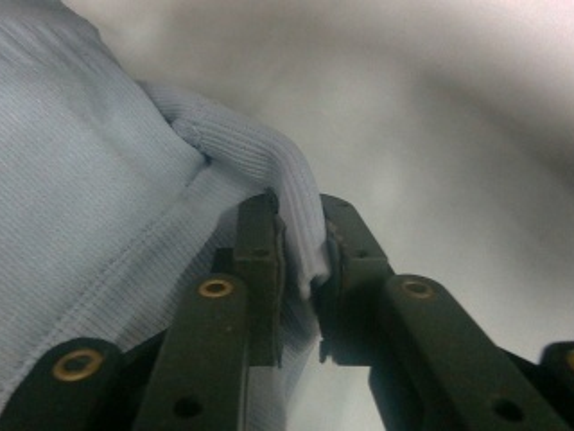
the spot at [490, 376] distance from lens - 5.4cm
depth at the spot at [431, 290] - 7.4cm
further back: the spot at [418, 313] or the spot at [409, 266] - the spot at [409, 266]
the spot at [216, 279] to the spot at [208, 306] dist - 0.8cm
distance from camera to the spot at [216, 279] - 7.4cm
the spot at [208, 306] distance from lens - 6.7cm
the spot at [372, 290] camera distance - 7.9cm
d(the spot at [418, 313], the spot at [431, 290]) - 0.9cm
